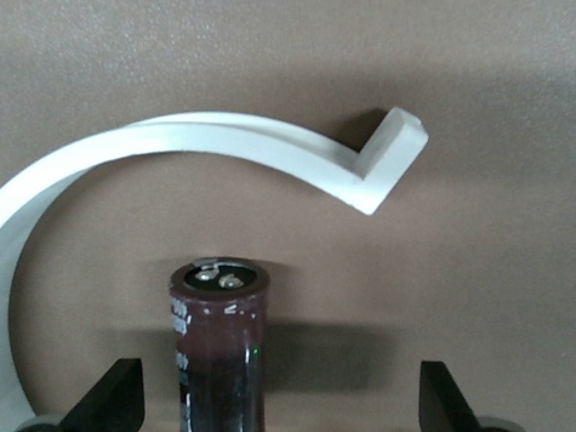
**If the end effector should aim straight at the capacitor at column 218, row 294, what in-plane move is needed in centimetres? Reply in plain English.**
1.5 centimetres left and 4.1 centimetres up in the end effector's frame.

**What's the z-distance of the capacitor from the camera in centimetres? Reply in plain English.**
The capacitor sits about 13.1 centimetres away.

